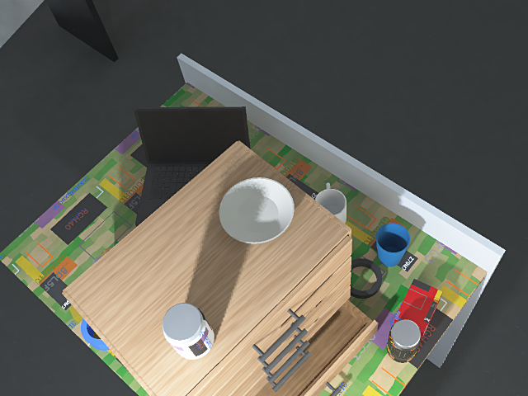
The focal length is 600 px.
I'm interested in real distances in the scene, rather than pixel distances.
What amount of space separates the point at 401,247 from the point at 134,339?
0.749m

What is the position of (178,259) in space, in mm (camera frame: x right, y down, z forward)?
(-166, 120, 1162)

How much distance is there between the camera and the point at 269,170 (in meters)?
1.242

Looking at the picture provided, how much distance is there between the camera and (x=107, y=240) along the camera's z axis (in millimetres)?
1678

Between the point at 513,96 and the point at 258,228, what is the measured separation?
2179mm

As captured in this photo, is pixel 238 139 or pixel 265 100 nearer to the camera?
pixel 238 139

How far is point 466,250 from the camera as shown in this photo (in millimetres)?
1503

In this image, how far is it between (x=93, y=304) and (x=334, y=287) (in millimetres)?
496

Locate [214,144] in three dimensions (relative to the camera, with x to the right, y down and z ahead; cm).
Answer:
(-14.3, -15.2, 170.7)

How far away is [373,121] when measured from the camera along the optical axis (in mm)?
2912

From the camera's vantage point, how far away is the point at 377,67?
3.082 m

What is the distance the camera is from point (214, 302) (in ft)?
3.638

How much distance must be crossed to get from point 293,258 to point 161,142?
2.420ft

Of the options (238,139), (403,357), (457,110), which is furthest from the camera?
(457,110)

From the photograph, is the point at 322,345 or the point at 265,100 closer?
the point at 322,345

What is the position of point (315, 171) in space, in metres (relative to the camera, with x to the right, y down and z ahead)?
(0.148, -0.077, 1.717)

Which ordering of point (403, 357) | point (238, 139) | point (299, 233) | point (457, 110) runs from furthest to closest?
1. point (457, 110)
2. point (238, 139)
3. point (403, 357)
4. point (299, 233)

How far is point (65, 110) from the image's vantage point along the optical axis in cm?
317.4

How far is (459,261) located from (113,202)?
974 mm

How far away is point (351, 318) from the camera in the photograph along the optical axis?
1476 mm

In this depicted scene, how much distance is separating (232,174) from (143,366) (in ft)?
1.386

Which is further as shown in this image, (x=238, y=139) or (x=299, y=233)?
(x=238, y=139)

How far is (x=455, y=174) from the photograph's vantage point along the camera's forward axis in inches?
106.82
